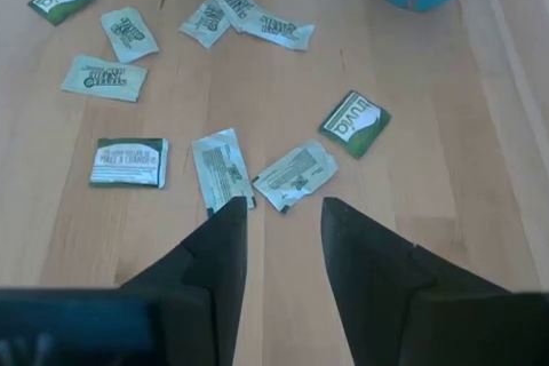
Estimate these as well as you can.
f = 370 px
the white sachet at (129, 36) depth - 321 mm.
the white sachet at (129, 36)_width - 33 mm.
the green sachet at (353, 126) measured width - 40 mm.
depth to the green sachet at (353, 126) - 293 mm.
